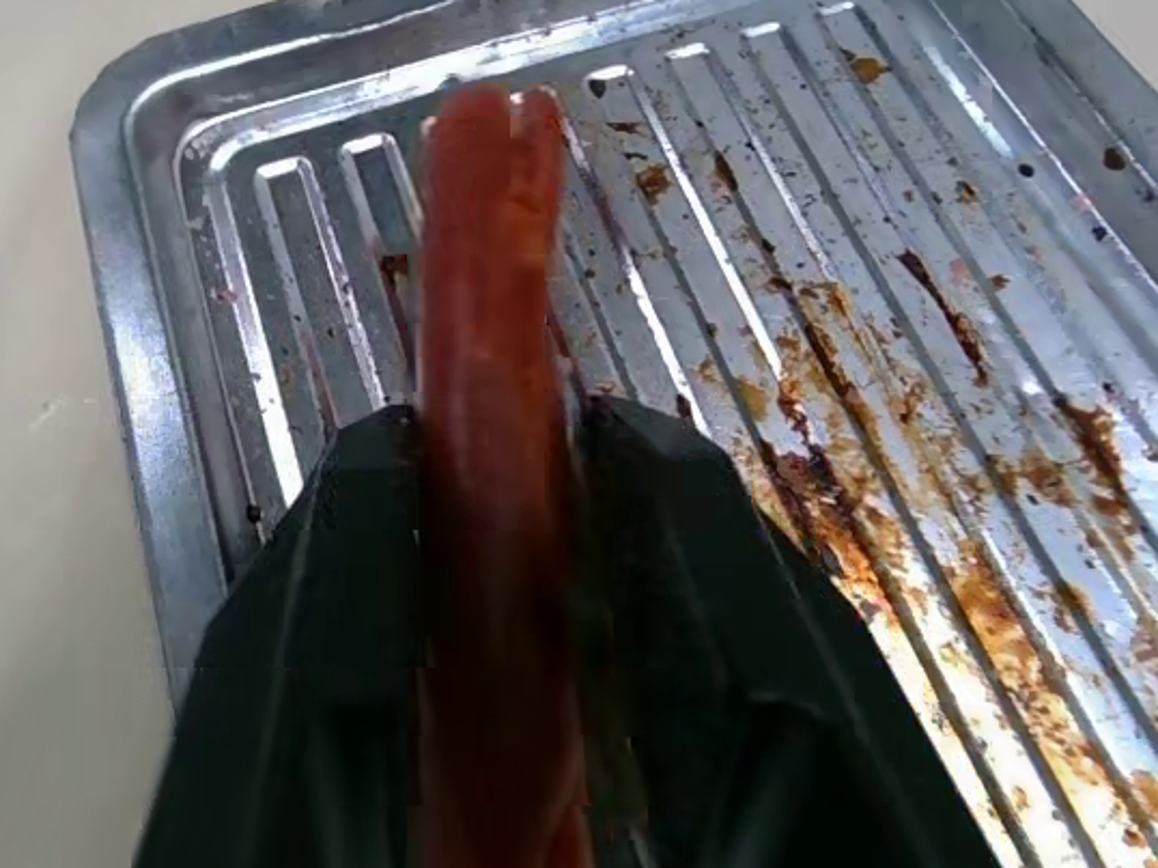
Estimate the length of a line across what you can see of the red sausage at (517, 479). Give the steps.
Real size ≈ 1.6 cm
Edge pixels: (427, 479), (573, 479)
Size in the image = 573 - 427 = 146 px
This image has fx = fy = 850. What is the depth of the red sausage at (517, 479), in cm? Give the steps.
Depth = focal length * real size / size in the image = 850 * 1.6 / 146 = 9.3 cm
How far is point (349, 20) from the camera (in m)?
0.120
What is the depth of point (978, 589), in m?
0.096
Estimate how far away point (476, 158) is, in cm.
10.0
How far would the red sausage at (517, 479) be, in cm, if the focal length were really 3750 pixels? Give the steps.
Depth = focal length * real size / size in the image = 3750 * 1.6 / 146 = 41.1 cm
